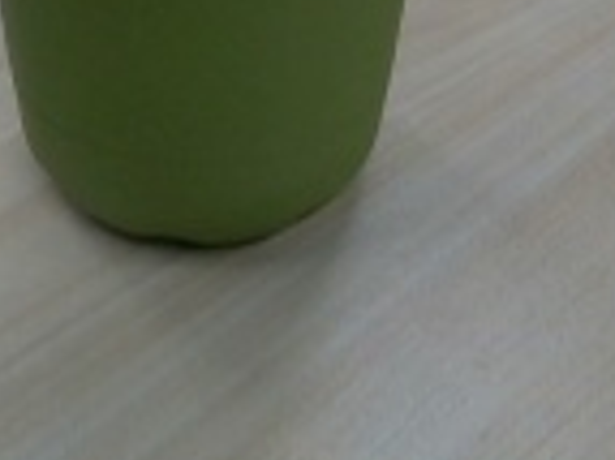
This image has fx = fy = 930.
Question: Determine whether the point at (462, 247) or the point at (83, 457) is closer to the camera.
Answer: The point at (83, 457).

Question: How far off is the point at (307, 341) from the point at (436, 453)?
Answer: 0.028 m.

Question: camera to the point at (488, 358) distance pls
Answer: 0.161 m.

Question: The point at (118, 238) — depth?
Answer: 0.171 m.

Question: From the point at (83, 457), how far is the point at (488, 358)?
Answer: 0.069 m.

Question: Could you estimate how far the point at (436, 453) is from the camera?
Answer: 0.148 m.

Question: What distance is the point at (329, 376) from the camera at?
Answer: 0.155 m.

